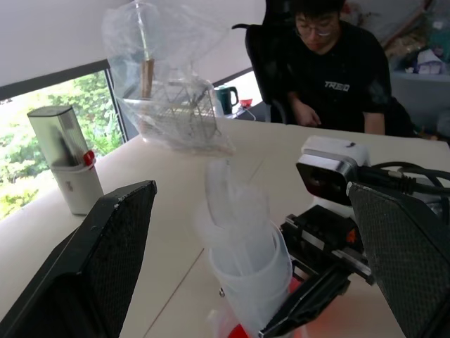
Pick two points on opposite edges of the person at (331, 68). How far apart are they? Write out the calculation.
Actual size ~ 38.0 cm
Endpoints: (281, 68), (388, 68)
Apparent size = 388 - 281 = 107 px
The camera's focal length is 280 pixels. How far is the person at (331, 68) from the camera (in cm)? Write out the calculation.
Distance = focal length * actual size / apparent size = 280 * 38.0 / 107 = 99.4 cm
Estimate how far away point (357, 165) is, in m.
0.20
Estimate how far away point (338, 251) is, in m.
0.21
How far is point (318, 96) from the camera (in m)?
1.06
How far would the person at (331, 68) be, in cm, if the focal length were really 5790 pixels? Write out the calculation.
Distance = focal length * actual size / apparent size = 5790 * 38.0 / 107 = 2056.3 cm
